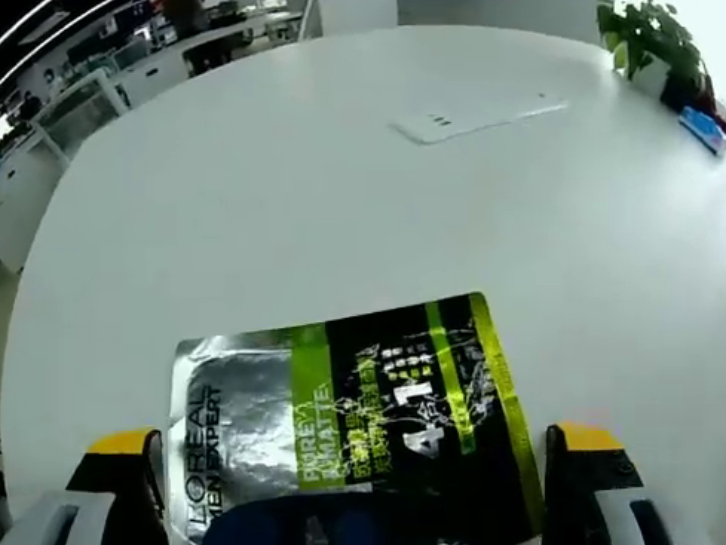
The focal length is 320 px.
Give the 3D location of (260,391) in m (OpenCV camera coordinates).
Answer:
(-0.044, 0.051, 0.124)

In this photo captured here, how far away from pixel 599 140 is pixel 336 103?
29.7 cm

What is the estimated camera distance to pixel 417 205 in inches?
7.57

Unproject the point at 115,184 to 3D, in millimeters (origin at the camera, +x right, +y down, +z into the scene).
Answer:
(-279, -104, 265)

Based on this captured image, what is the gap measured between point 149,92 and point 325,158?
1.855m

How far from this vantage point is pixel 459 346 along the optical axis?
0.432 ft

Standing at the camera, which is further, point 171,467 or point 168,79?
point 168,79

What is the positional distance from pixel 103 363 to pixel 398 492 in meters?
0.178

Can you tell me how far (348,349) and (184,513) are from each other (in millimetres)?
108

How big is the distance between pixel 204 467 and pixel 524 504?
0.134m

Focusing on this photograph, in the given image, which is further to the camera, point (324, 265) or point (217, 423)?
point (324, 265)

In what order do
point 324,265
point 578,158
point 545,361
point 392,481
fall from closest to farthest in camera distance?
point 392,481, point 545,361, point 324,265, point 578,158

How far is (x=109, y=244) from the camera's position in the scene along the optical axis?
0.662 ft

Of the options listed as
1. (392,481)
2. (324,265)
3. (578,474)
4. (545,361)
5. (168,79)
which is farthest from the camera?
(168,79)

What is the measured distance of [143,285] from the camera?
6.68 inches

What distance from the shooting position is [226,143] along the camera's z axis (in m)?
0.273

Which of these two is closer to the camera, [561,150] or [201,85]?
[561,150]

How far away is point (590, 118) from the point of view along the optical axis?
0.294 m

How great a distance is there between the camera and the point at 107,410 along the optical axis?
11.8 cm

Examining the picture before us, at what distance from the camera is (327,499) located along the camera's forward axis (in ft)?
0.314

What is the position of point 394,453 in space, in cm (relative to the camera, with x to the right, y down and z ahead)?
(1.2, 6.9, 10.6)

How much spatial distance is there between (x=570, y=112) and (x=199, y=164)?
0.432 meters

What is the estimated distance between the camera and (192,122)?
13.09 inches
